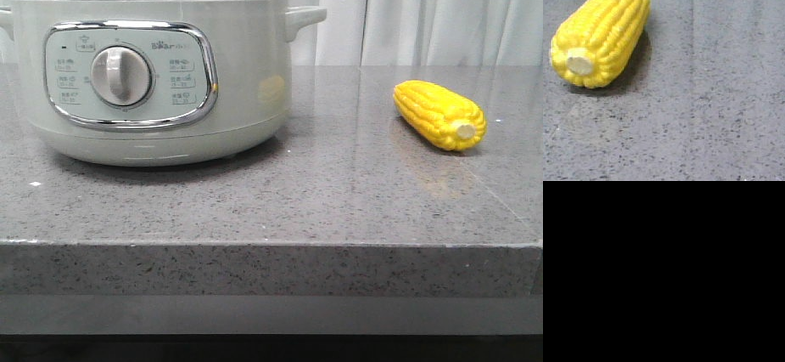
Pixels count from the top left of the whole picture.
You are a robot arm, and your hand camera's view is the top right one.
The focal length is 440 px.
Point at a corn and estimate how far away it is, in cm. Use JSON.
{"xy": [601, 33], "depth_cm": 28.9}
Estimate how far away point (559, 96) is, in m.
0.30
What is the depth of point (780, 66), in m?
0.35
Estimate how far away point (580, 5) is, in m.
0.47
